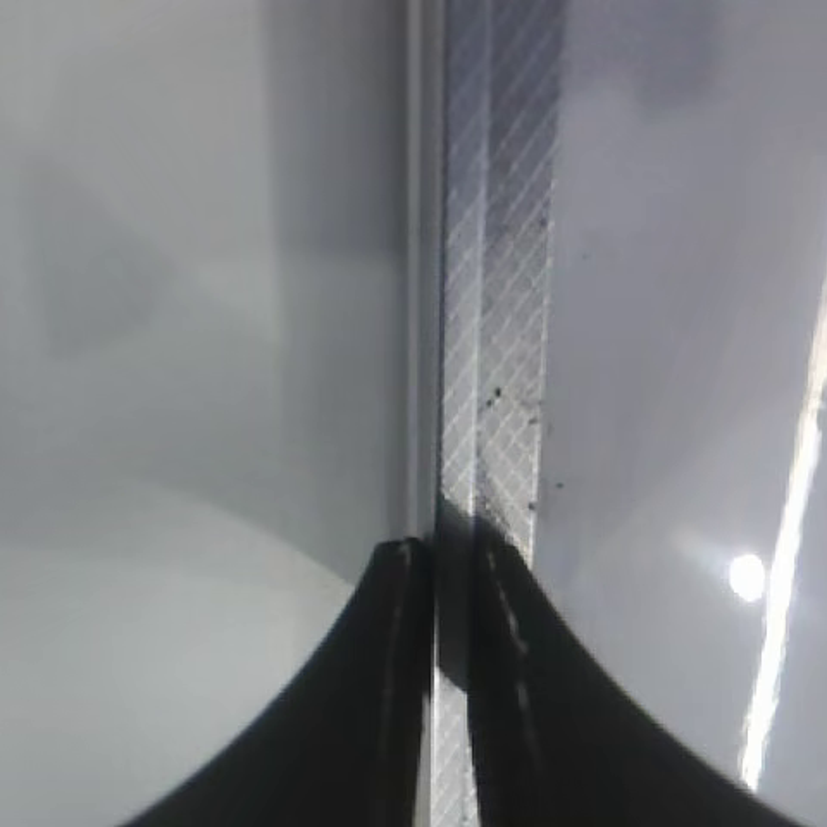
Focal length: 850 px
(1) What planar nudge makes the fingers point straight at the patterned metal frame rail, in centimetres? Answer in JSON. Use signs: + is left and up.
Solution: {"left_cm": -0.6, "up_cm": 7.0}
